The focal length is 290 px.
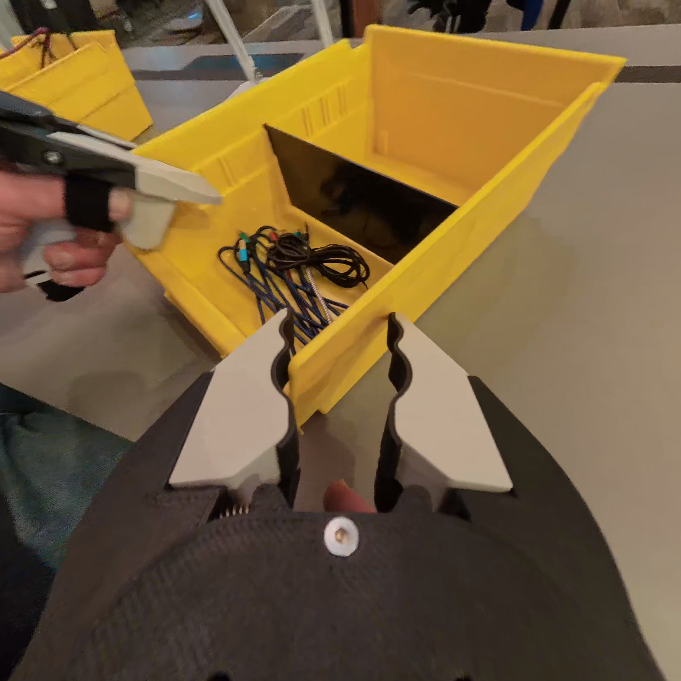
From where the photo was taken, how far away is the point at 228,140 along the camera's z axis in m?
0.22

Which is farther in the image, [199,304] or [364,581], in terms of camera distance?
[199,304]

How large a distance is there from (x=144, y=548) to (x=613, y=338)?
0.878 ft

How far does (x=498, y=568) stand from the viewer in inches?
1.81

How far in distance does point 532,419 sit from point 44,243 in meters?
0.34

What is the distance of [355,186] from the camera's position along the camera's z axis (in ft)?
0.68

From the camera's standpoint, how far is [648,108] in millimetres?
322

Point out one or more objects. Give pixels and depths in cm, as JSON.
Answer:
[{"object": "black divider", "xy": [361, 199], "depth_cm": 21.2}]

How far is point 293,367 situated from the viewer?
112 mm

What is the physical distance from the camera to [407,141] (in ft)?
0.97

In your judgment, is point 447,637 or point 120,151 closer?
point 447,637

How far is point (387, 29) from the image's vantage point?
247mm

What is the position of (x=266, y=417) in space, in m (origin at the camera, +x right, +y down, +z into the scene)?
(-0.020, 0.021, 0.076)

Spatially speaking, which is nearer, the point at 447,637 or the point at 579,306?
the point at 447,637

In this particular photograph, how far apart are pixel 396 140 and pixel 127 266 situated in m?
0.31

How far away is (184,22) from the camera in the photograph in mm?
3129

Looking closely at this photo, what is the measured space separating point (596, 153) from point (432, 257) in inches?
12.12

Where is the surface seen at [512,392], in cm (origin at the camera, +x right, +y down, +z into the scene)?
(11.2, 3.4, 18.6)
